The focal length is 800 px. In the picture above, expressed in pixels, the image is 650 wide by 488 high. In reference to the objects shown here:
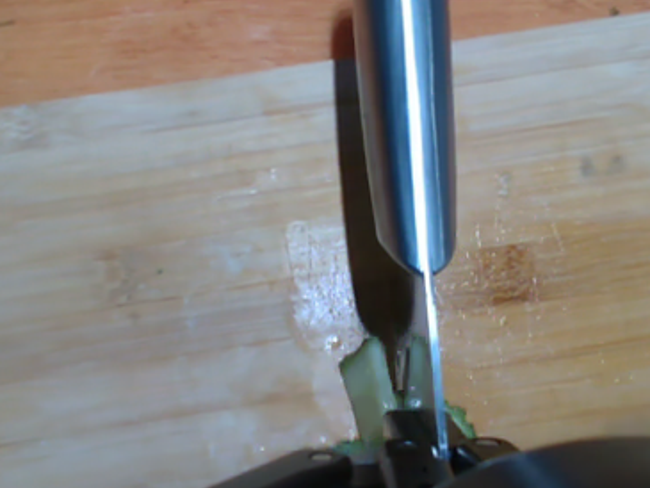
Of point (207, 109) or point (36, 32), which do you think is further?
point (36, 32)

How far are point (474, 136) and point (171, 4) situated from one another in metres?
0.121

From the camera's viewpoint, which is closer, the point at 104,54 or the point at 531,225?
the point at 531,225

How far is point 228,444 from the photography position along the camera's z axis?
251mm

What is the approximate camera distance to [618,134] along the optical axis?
266 mm

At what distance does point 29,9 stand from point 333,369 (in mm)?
172

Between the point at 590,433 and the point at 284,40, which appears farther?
the point at 284,40

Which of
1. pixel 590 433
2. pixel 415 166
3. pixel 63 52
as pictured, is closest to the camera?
pixel 415 166

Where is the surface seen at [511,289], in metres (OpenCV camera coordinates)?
(0.059, 0.014, 0.258)

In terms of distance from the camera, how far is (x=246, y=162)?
0.874ft

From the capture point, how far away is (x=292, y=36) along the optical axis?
29.4 cm

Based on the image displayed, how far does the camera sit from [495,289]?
25.8cm

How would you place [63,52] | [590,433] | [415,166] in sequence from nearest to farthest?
[415,166]
[590,433]
[63,52]

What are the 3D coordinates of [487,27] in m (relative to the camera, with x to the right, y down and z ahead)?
(0.058, -0.078, 0.295)

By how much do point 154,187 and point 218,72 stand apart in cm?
5.4

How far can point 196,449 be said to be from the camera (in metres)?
0.250

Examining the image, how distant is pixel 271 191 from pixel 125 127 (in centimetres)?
5.4

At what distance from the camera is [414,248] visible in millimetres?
184

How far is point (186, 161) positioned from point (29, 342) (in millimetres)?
78

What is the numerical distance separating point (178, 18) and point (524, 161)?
134 mm

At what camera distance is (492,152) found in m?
0.265

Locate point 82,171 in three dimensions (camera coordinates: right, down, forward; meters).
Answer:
(-0.081, -0.024, 0.264)

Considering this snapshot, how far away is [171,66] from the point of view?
29.0cm
